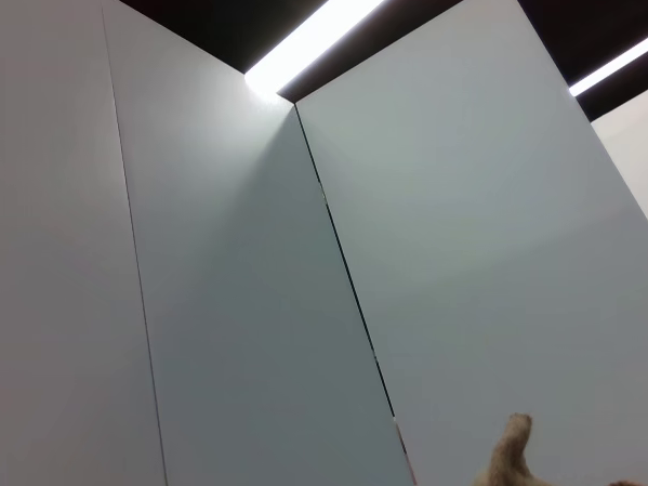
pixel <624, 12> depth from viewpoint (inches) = 95.4
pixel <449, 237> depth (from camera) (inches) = 42.1
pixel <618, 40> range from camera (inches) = 99.3
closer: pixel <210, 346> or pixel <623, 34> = pixel <210, 346>
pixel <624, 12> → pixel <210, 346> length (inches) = 89.2
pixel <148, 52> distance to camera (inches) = 37.9
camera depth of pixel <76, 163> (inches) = 28.4
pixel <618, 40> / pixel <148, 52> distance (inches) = 83.5
